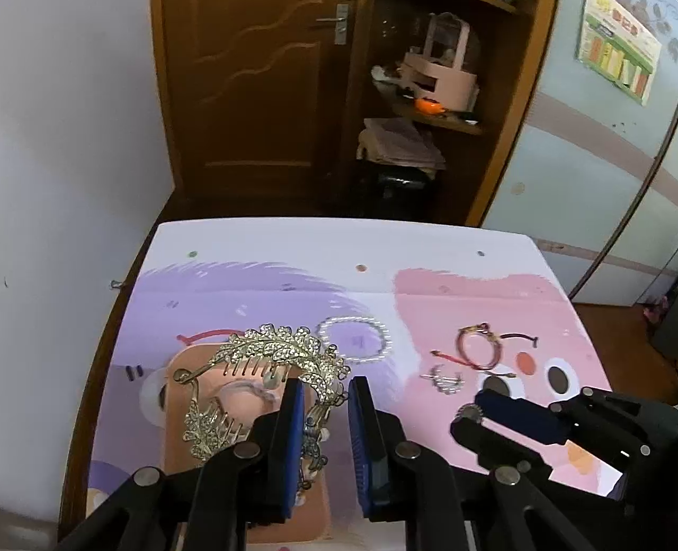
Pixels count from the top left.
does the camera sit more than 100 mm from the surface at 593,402 yes
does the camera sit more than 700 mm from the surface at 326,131 yes
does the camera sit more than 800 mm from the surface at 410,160 yes
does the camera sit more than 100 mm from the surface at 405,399 yes
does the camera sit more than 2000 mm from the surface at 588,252 no
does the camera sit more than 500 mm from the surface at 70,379 yes
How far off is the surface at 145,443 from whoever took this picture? Measured from the camera, the surface at 145,443 is 240 mm away.
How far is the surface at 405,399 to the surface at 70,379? A straight line from the surface at 405,399 to the surface at 70,379 would be 990 mm long.
